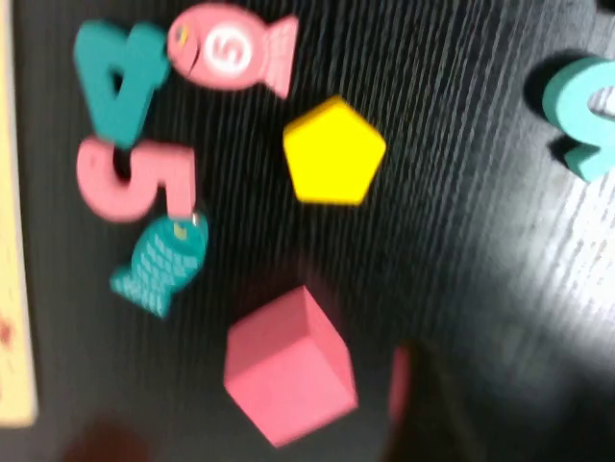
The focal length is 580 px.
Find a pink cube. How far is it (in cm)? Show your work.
Location: (289, 376)
Edge pixels: (234, 399), (342, 339)
Span in the image = √((342 - 234)² + (399 - 339)²) = 124 px
Actual span ≈ 4.8 cm
Distance = focal length · actual span / span in the image = 580 · 4.8 / 124 = 22.5 cm
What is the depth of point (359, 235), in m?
0.218
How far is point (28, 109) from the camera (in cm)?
20.3
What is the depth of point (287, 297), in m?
0.226
